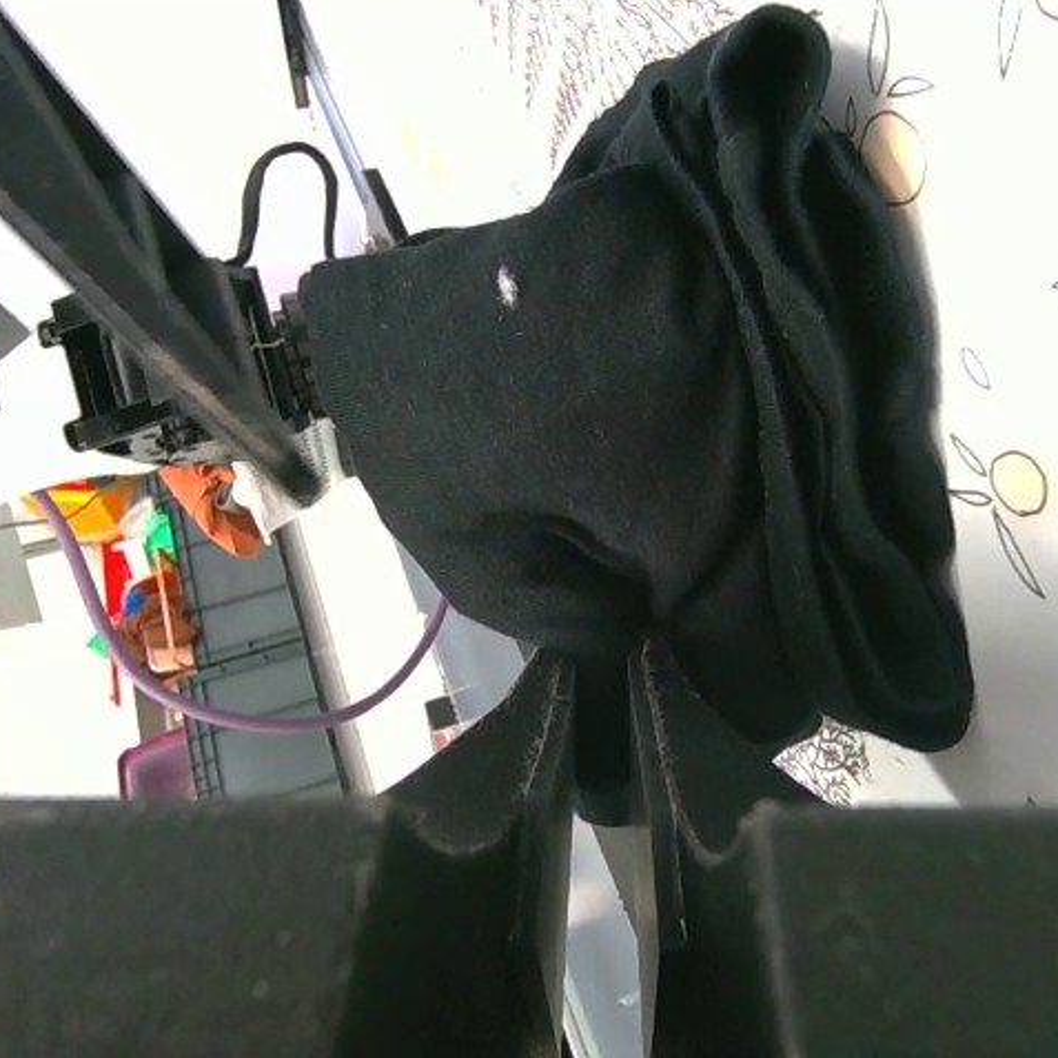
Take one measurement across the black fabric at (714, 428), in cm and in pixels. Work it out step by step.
Actual span ≈ 8.1 cm
Endpoints: (400, 541), (931, 350)
Span in pixels = √((931 − 400)² + (541 − 350)²) = 564 px
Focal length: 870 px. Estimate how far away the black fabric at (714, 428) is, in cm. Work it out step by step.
Depth = focal length × actual span ÷ span in pixels = 870 × 8.1 ÷ 564 = 12.5 cm
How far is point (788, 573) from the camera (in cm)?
12.1
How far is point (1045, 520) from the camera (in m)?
0.10
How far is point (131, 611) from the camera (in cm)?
254.7
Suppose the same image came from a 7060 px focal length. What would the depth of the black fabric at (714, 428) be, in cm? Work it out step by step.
Depth = focal length × actual span ÷ span in pixels = 7060 × 8.1 ÷ 564 = 101.4 cm
